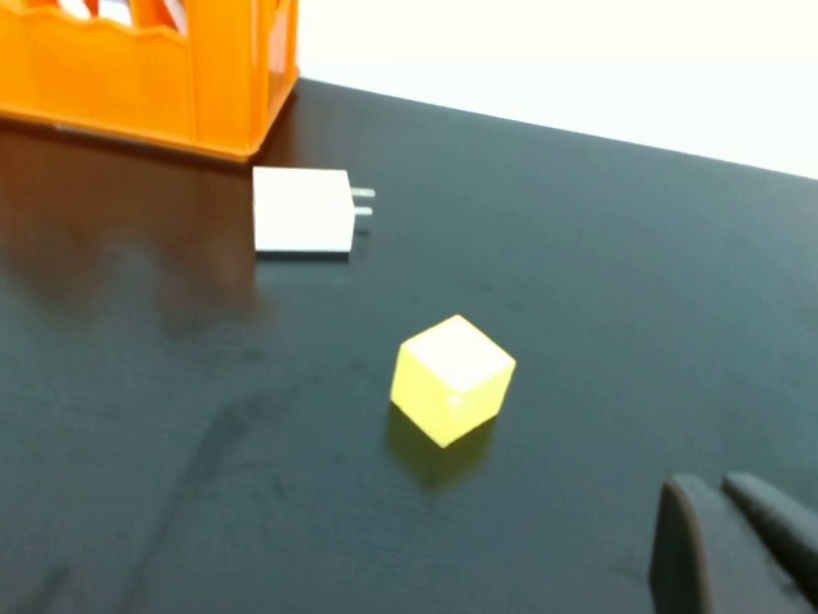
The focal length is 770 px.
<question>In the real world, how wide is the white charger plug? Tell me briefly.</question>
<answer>47 mm, roughly.</answer>
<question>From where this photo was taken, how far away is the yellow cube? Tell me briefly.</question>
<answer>Close to 324 mm.</answer>
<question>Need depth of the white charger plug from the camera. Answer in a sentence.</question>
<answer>That's 410 mm.</answer>
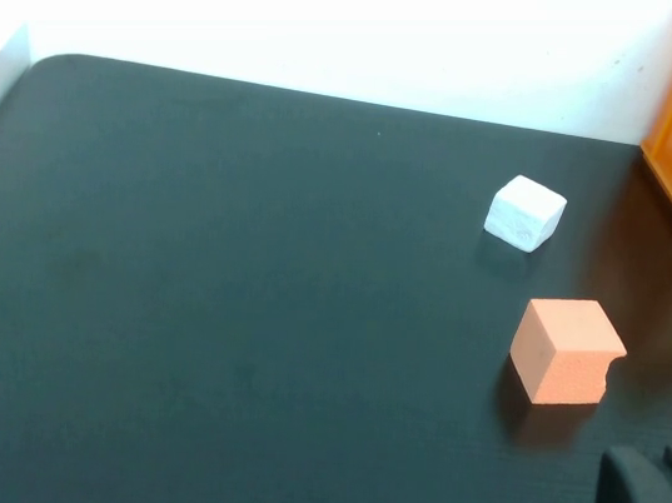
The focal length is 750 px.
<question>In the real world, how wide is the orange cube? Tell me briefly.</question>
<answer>58 mm, roughly.</answer>
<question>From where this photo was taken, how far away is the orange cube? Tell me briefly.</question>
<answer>Close to 347 mm.</answer>
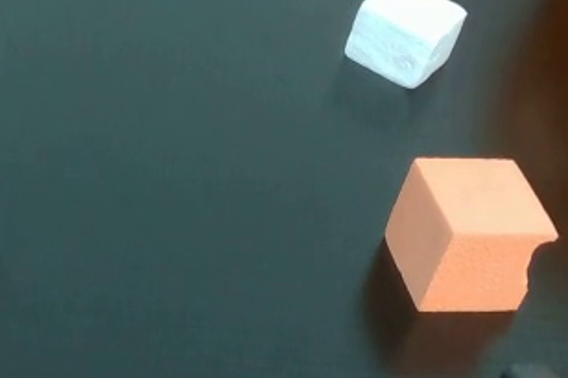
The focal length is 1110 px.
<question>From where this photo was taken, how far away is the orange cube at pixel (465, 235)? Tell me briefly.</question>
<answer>Close to 347 mm.</answer>
